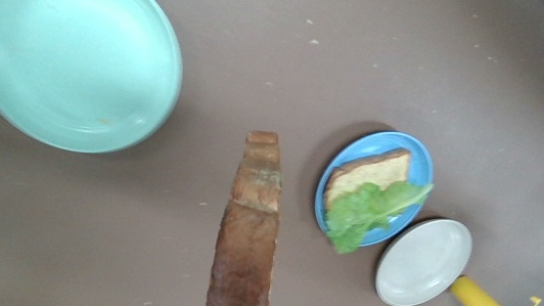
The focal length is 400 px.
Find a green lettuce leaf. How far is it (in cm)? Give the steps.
Pixel: (366, 215)
Edge pixels: (327, 236), (407, 181)
Size in pixels = sqrt((407 - 327)**2 + (236 - 181)**2) = 97 px
Real size ~ 15.0 cm
Distance from the camera = focal length * real size / size in pixels = 400 * 15.0 / 97 = 61.9 cm
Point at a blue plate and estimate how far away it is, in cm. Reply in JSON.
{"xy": [416, 149], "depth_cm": 60.6}
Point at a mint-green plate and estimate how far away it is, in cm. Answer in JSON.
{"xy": [75, 53], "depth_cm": 42.2}
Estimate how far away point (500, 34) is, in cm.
56.7
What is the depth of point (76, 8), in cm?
40.2
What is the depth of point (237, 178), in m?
0.130
